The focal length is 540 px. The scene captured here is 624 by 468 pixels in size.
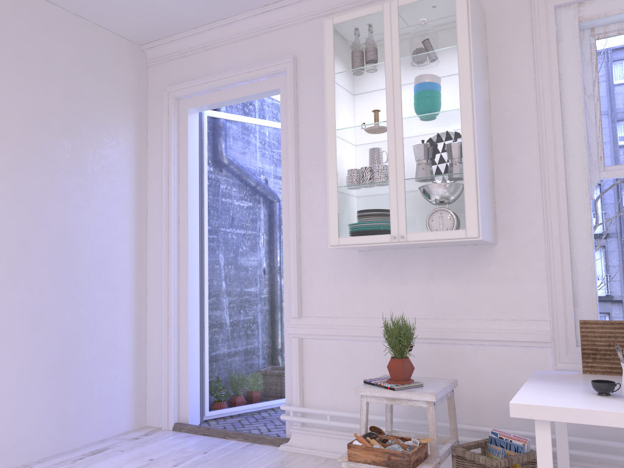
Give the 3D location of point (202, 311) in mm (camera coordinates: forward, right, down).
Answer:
(4155, -841, 597)

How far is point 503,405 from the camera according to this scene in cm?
285

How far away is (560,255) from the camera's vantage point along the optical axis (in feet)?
9.04

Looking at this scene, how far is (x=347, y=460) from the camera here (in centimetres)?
241

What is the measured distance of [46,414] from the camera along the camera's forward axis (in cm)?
336

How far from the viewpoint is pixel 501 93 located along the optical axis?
116 inches

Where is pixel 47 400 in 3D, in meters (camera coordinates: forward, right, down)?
(3.38, -1.65, 1.04)

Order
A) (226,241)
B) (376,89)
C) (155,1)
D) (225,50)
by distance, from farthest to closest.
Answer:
(226,241) > (225,50) > (155,1) > (376,89)

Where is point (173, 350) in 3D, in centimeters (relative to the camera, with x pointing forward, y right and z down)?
(397, -102, 85)

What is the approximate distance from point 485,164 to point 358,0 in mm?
1416

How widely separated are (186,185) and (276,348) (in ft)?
5.05

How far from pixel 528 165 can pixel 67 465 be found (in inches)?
123

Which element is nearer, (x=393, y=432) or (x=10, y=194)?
(x=393, y=432)

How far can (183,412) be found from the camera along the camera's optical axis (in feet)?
13.0

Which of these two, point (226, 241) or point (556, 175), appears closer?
point (556, 175)

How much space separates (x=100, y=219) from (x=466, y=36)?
2675mm

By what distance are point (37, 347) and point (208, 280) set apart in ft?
4.20

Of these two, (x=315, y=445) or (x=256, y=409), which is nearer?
(x=315, y=445)

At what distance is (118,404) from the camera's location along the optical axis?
385 cm

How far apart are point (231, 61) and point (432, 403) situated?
2716 millimetres

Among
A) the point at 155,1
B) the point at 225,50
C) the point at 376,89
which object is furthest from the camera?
the point at 225,50

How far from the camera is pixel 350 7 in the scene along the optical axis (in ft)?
11.3

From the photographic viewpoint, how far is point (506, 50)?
2.96 m
